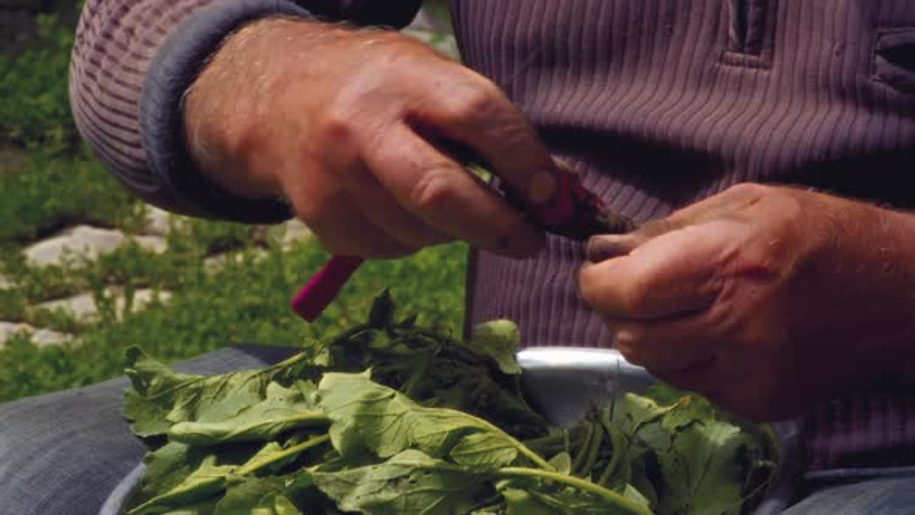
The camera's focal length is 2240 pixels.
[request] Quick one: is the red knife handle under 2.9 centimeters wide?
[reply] yep
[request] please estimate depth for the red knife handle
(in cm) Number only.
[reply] 106.3
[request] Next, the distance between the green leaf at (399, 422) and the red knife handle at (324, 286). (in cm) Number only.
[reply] 17.8
